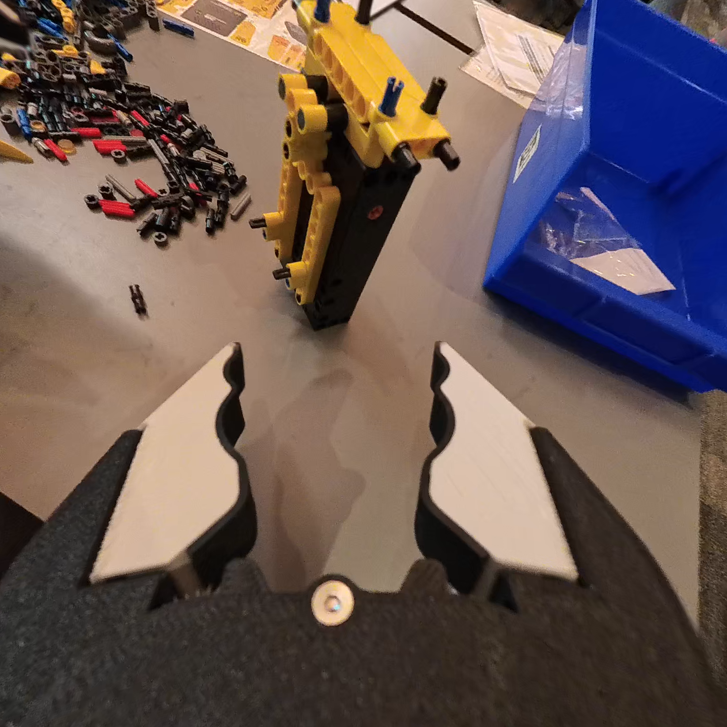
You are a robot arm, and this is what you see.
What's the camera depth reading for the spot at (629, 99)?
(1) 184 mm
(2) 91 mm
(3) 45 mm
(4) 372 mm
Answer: 4
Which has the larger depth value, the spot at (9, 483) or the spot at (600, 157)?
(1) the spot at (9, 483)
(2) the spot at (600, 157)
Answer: 2
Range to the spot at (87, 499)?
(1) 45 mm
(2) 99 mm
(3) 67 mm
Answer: 3
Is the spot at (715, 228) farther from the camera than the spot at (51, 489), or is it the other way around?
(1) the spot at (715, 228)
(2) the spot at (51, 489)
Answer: 1
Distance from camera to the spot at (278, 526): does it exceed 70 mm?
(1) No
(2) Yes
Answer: 2
